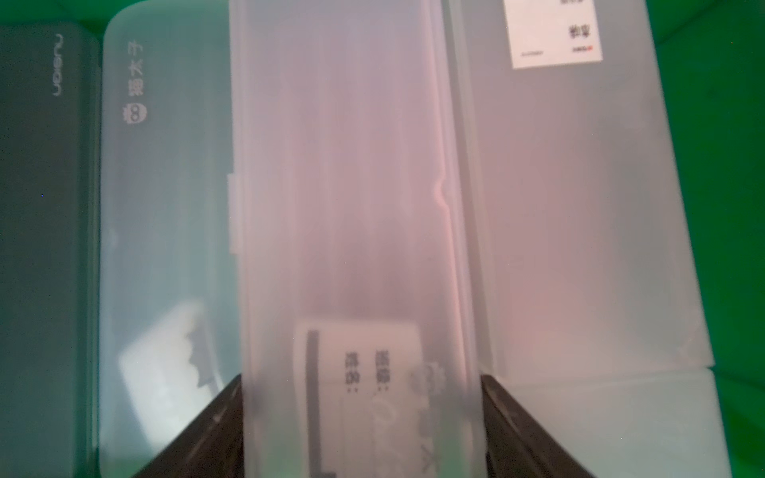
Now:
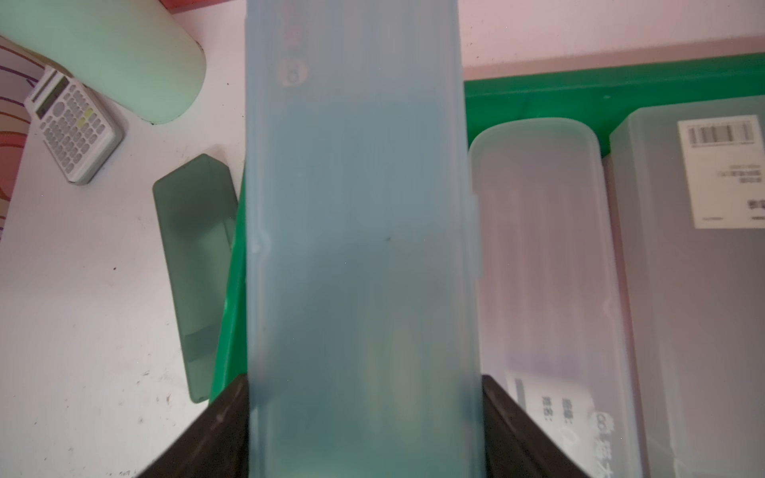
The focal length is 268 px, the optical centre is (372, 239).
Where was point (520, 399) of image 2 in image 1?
[310, 363]
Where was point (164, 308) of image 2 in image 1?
out of view
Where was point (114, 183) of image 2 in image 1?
out of view
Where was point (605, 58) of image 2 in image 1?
out of view
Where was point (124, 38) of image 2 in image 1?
out of view
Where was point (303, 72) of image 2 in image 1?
out of view
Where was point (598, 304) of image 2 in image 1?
[427, 195]
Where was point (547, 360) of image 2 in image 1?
[356, 294]
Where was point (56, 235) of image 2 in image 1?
out of view
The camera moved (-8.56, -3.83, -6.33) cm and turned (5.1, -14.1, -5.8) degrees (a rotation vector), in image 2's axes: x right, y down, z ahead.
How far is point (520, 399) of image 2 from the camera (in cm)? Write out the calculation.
Match in image 1: (310, 363)
Lens distortion: small, but non-square pixels can throw off triangulation
Depth ≈ 15.2 cm
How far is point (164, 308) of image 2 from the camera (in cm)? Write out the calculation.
Match in image 1: out of view, so can't triangulate
Depth ≈ 26.6 cm
